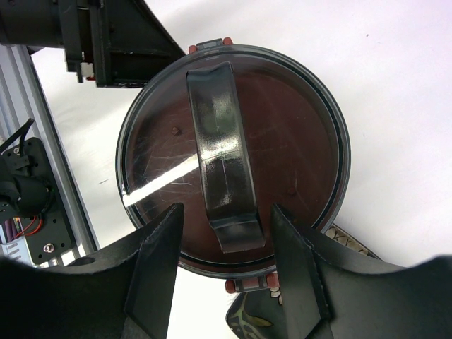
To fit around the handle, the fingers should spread 2 cm.
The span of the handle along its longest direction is 9 cm.
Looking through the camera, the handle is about 12 cm away.
